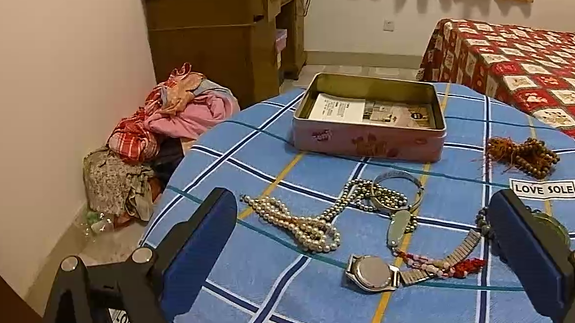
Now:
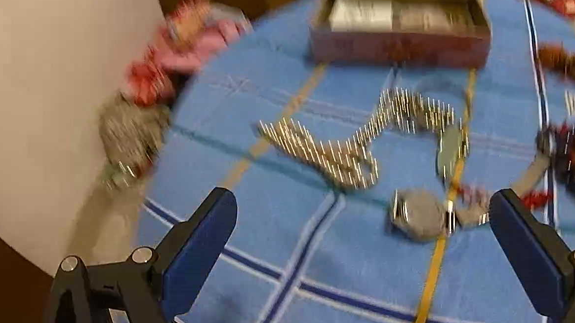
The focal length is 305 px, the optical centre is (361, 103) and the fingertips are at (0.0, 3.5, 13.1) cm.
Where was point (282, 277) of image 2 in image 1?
[257, 311]
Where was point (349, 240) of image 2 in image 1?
[312, 288]
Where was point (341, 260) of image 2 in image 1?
[304, 302]
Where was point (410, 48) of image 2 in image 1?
[375, 143]
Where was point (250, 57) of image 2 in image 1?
[239, 138]
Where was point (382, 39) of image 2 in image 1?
[353, 134]
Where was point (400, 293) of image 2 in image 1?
out of view
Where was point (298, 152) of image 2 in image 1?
[276, 220]
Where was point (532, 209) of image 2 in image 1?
[467, 274]
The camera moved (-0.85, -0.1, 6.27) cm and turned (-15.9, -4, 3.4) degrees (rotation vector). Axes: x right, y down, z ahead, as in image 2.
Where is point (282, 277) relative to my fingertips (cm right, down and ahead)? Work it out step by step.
Same point in image 1: (257, 311)
Lens distortion: too large to triangulate
Estimated depth ≈ 15.6 cm
Right of the camera ≈ -4.7 cm
Down from the camera ≈ 10.4 cm
Offset = (right, down, depth) - fingertips = (-4.7, 10.4, 15.6) - (0.0, 3.5, 13.1) = (-4.7, 6.9, 2.5) cm
Would the fingertips close on that exact spot? no
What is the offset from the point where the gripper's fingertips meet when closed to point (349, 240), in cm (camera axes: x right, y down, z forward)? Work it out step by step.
Same point in image 1: (312, 288)
Lens distortion: too large to triangulate
Estimated depth ≈ 18.0 cm
Right of the camera ≈ -0.8 cm
Down from the camera ≈ 8.7 cm
Offset = (right, down, depth) - fingertips = (-0.8, 8.7, 18.0) - (0.0, 3.5, 13.1) = (-0.8, 5.2, 4.9) cm
Would the fingertips close on that exact spot? no
